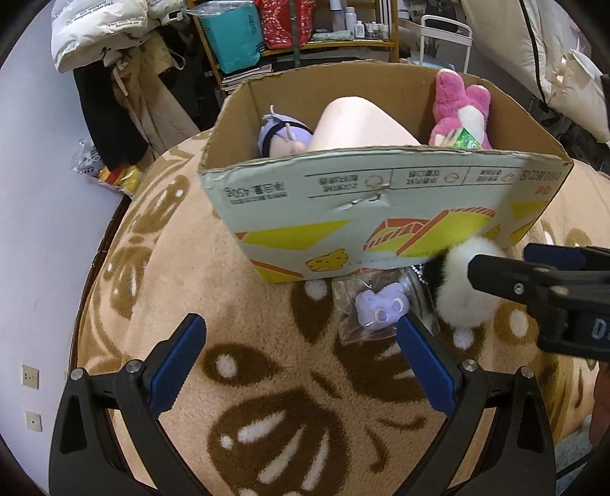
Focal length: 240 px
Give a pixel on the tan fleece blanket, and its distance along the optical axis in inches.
<183, 267>, 8.1 inches

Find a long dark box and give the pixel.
Not in the image

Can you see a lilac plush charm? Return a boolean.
True

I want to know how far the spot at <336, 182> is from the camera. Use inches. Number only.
3.6

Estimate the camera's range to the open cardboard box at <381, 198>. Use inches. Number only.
4.0

